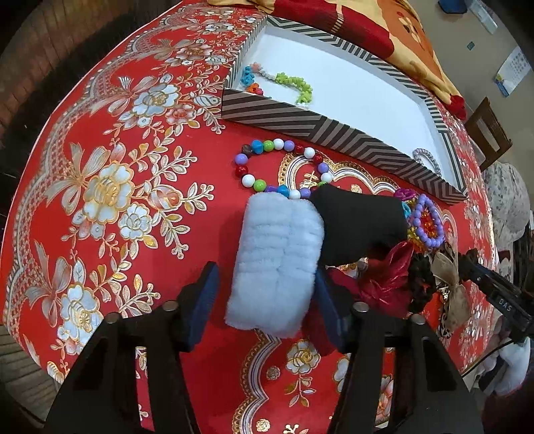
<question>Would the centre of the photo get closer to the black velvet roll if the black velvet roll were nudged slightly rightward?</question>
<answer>no</answer>
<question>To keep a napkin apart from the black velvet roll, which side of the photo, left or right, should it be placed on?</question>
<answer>left</answer>
